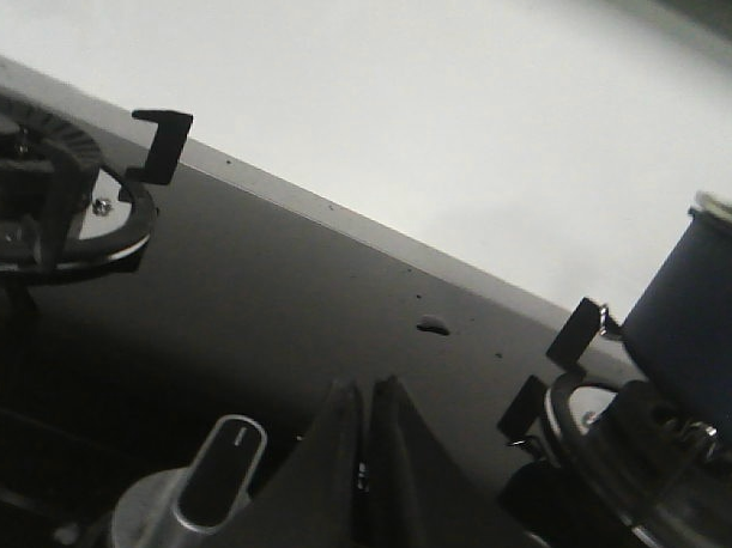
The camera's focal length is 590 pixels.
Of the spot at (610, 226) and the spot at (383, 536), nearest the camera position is the spot at (383, 536).
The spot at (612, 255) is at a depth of 23 in.
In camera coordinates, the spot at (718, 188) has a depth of 22 in.
